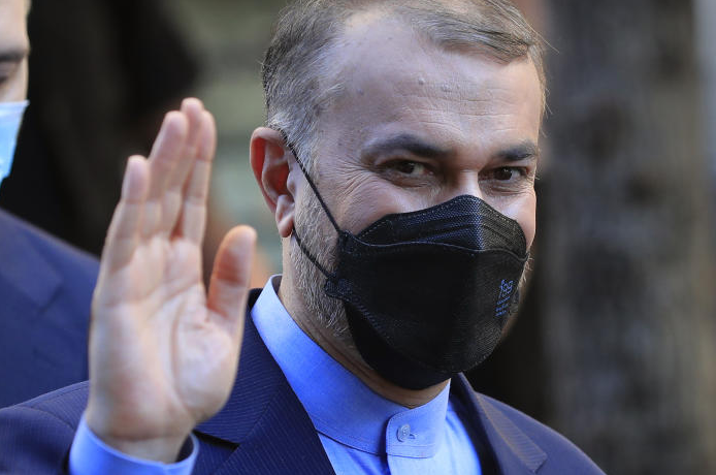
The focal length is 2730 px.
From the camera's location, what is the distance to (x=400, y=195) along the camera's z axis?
4.96 meters

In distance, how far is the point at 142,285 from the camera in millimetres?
3987

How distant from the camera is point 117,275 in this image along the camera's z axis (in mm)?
3948

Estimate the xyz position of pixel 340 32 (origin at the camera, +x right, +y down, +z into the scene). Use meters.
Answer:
(-0.03, -0.39, 5.18)

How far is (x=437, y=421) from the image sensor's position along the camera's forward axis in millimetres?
5271

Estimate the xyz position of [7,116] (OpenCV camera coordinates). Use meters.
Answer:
(-0.83, -0.29, 6.47)

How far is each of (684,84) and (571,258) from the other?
2.36 feet

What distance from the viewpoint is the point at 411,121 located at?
4918 millimetres

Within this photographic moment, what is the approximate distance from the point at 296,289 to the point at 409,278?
1.41ft

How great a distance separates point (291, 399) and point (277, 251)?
61.3 ft

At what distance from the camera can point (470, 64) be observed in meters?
5.01

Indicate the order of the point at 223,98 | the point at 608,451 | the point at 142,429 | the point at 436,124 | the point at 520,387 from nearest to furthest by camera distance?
the point at 142,429
the point at 436,124
the point at 608,451
the point at 520,387
the point at 223,98

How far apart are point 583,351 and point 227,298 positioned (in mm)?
5355

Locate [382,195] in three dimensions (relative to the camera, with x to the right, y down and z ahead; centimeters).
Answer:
(4, -8, 496)

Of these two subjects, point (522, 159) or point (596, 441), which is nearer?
point (522, 159)

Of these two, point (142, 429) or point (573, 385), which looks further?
point (573, 385)

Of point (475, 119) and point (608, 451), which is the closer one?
point (475, 119)

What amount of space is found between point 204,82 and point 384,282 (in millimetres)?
11152

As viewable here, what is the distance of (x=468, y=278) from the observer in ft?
16.0

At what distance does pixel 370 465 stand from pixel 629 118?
4376mm

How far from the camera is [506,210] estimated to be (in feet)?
16.7

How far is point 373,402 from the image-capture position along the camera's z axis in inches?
202

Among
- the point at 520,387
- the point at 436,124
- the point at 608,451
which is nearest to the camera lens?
the point at 436,124
